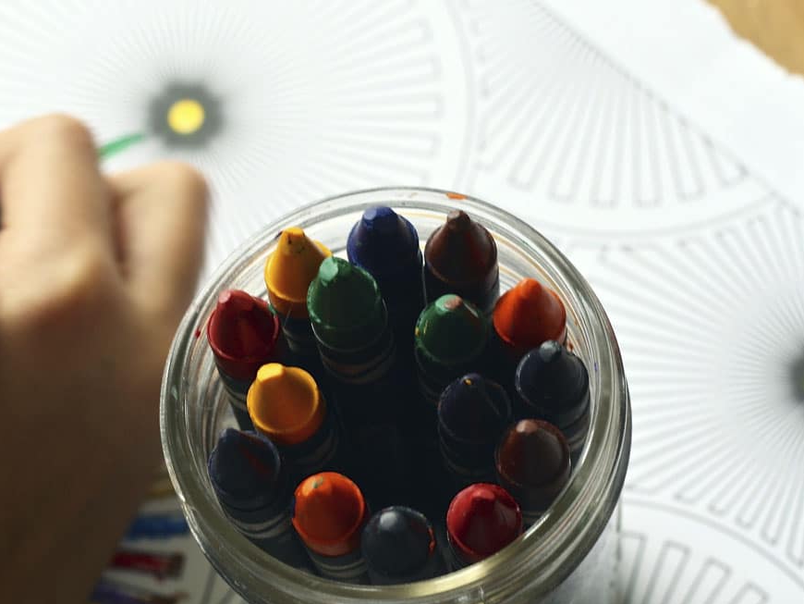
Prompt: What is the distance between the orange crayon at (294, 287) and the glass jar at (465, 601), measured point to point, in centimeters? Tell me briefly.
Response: It's about 5.0 cm.

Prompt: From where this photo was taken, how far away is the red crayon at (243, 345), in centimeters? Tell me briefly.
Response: Estimated at 23.2 cm.

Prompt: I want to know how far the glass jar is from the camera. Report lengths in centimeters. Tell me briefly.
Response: I'd estimate 22.2 cm.

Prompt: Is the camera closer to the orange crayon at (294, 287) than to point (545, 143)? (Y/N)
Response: Y.

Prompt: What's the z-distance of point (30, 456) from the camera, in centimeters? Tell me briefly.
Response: Its depth is about 28.3 cm.

